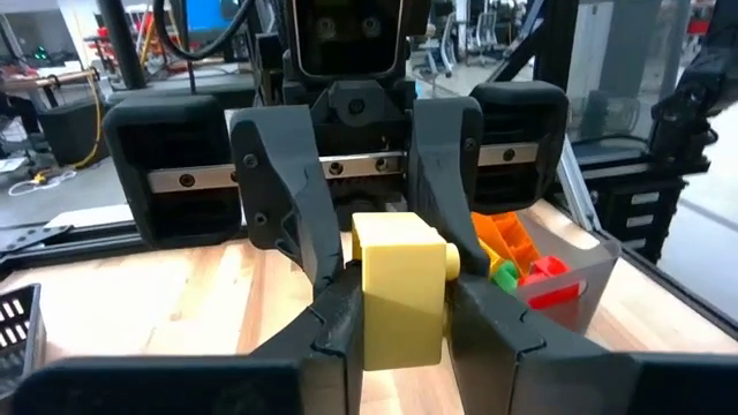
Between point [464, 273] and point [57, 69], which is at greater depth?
point [57, 69]
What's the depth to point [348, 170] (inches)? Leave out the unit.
6.4
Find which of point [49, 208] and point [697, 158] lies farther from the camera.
point [49, 208]
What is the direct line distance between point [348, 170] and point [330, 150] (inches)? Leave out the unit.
0.5
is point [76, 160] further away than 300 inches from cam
nope
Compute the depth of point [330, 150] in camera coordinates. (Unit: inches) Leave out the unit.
6.5
